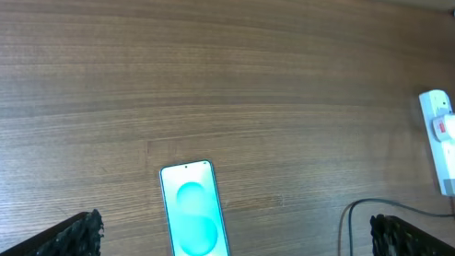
**Question:** Is the phone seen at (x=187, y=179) leftwards compared to the claw?
a) No b) Yes
**Answer:** b)

**Question:** Advance the TCP 4 in along its approach direction: would it remain short of the phone?
a) No b) Yes
**Answer:** b)

